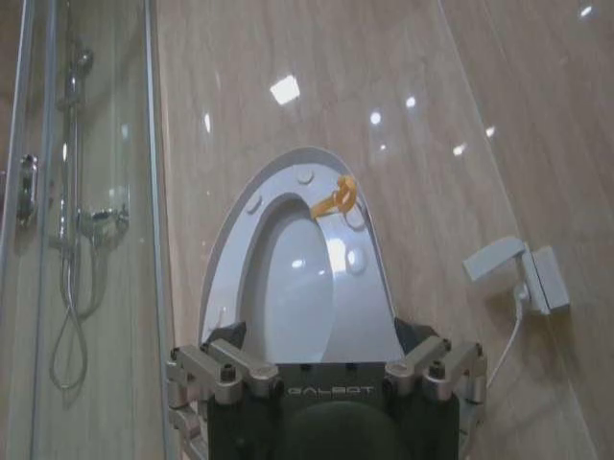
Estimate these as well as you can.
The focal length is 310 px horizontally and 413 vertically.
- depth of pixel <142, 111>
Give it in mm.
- Maybe 1232 mm.
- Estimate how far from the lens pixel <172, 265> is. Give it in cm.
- 108.5 cm or so.
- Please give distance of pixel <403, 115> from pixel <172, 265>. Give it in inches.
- About 33.1 in.
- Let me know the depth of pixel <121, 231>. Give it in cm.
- Around 110.7 cm.
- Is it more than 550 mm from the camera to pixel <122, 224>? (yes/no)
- yes
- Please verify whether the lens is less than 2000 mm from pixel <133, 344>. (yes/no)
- yes
